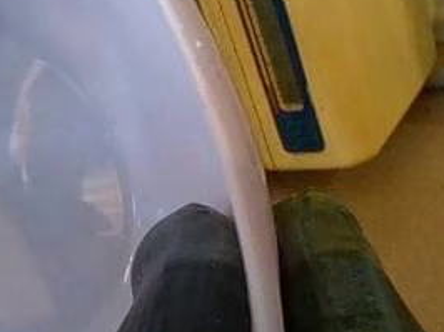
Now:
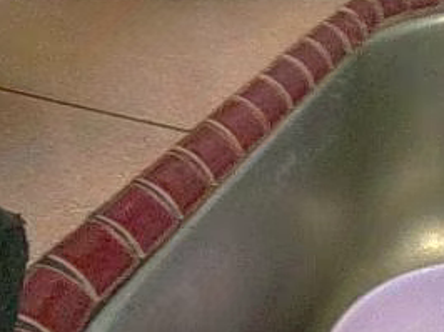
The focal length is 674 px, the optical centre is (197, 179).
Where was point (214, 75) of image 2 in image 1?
out of view
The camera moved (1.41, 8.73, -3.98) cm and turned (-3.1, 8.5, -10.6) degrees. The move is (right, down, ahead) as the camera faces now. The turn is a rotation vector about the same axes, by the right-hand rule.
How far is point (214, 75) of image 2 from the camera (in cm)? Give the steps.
In image 1: out of view, so can't triangulate
Estimated depth ≈ 25.8 cm
